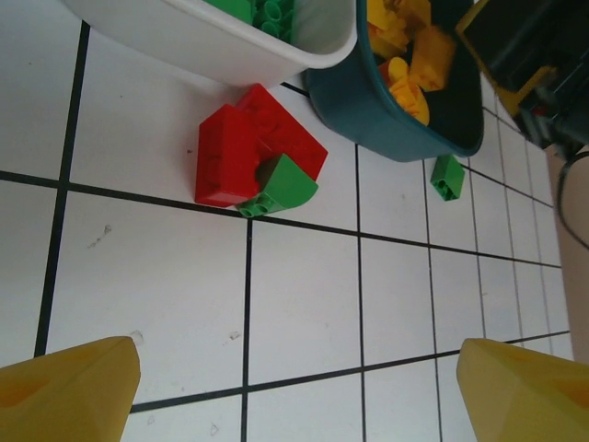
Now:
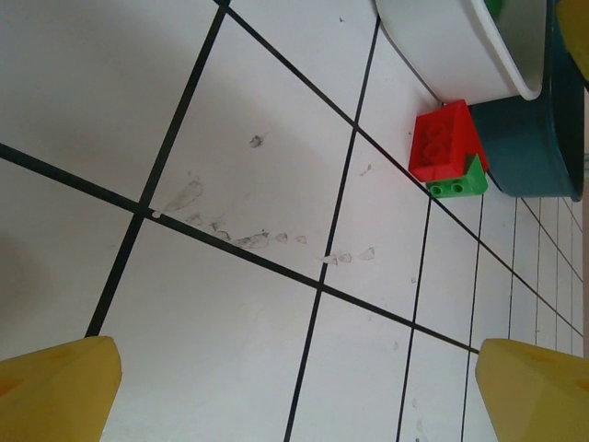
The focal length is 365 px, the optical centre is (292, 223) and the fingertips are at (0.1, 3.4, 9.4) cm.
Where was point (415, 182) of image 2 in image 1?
[214, 210]
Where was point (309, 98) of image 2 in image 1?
out of view
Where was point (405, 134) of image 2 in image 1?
[180, 155]
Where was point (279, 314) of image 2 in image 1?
out of view
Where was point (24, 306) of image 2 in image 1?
out of view
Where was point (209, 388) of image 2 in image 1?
out of view
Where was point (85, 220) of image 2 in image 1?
out of view
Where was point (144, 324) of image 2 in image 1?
out of view
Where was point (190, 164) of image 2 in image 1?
out of view
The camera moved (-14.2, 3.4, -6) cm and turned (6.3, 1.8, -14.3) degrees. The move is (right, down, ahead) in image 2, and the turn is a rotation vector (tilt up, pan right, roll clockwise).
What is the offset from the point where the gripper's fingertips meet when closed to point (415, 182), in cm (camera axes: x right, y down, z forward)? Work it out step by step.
In image 1: (214, 210)
Lens distortion: small
Corrected for the turn = (214, 210) rotated by (-6.3, -1.8, 14.3) degrees = (203, 229)
Parallax in x = 203 - 415 = -212 px
Pixels from centre = 203 - 292 = -89 px
Depth = (focal length × move right - pixels from centre × move ahead) / parallax = (365 × (-14.2) - (-89) × (-6)) / (-212) = (-5183 - 534) / (-212) = -5717 / (-212) = 27.0 cm
Right of the camera = (x - centre x) × depth / focal length = (415 - 292) × 27.0 / 365 = 9.1 cm
Down from the camera = (y - centre y) × depth / focal length = (182 - 223) × 27.0 / 365 = -3.0 cm
From the fingertips = (right, down, depth) - fingertips = (9.1, -3.0, 27.0) - (0.1, 3.4, 9.4) = (9.0, -6.4, 17.6) cm
If I closed now, would that point be between the fingertips? no
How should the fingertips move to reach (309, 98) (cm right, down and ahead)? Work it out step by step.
In image 1: out of view, so can't triangulate
Depth by eye ≈ 19.5 cm
Right of the camera = (x - centre x) × depth / focal length = (309 - 292) × 19.5 / 365 = 0.9 cm
Down from the camera = (y - centre y) × depth / focal length = (98 - 223) × 19.5 / 365 = -6.7 cm
From the fingertips = (right, down, depth) - fingertips = (0.9, -6.7, 19.5) - (0.1, 3.4, 9.4) = (0.8, -10.1, 10.1) cm
If I closed now, would that point be between the fingertips? no
